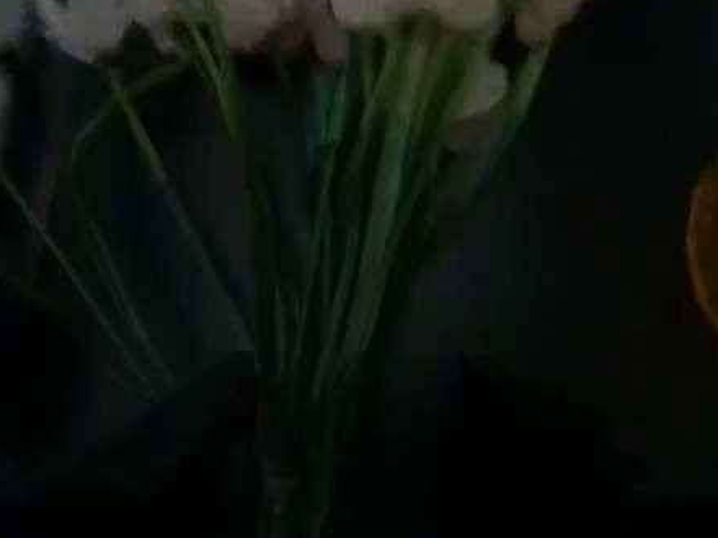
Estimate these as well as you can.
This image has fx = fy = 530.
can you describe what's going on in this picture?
it's a very dim shot of a bunch of long green stems with pale, whitish-pink blooms along the top. the stems come together toward the bottom and the background is nearly black. there's also part of an orange-brown object at the right edge.
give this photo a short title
pale flowers in the dark
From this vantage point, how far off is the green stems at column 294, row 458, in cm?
11.3 centimetres
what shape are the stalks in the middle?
long, thin and mostly straight
